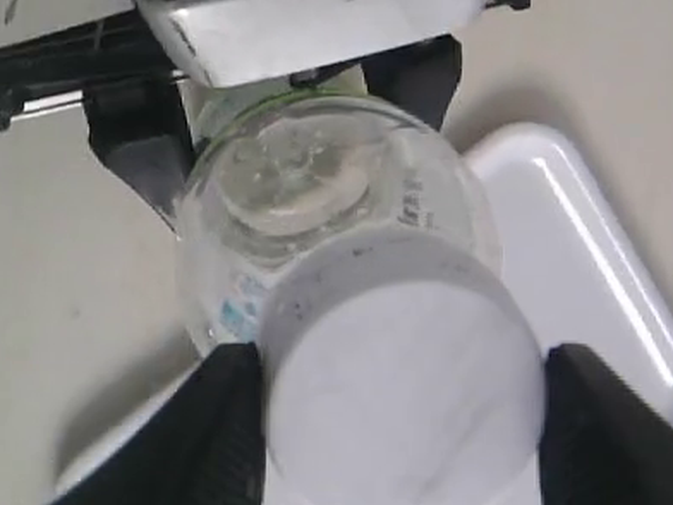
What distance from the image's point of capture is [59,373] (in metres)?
0.333

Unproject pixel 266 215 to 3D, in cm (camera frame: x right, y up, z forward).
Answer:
(-1.4, 0.7, 16.6)

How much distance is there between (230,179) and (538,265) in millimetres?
241

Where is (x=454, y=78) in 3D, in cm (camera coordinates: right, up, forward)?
(3.6, 5.3, 25.1)

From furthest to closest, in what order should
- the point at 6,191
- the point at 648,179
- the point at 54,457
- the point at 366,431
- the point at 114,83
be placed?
1. the point at 648,179
2. the point at 54,457
3. the point at 6,191
4. the point at 114,83
5. the point at 366,431

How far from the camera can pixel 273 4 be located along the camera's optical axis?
0.162 meters

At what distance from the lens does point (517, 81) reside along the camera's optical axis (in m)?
0.357

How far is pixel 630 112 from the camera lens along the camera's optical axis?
37.7 cm

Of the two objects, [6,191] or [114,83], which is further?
[6,191]

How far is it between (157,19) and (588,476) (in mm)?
115

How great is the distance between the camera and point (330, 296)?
0.108 metres

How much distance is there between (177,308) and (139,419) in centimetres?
4.6

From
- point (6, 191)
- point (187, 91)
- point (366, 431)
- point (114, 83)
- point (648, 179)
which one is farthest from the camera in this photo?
point (648, 179)

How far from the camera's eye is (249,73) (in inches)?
6.80

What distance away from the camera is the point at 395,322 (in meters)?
0.107

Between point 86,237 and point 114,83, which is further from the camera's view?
point 86,237

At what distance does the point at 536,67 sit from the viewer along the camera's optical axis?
35.7 centimetres

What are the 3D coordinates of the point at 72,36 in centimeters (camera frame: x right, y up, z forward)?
(-7.7, 6.3, 24.9)

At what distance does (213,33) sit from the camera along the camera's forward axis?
164 mm

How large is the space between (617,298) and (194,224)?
0.280m

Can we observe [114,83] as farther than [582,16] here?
No

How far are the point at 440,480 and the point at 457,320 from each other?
27 millimetres

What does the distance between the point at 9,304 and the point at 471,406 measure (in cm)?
25.2
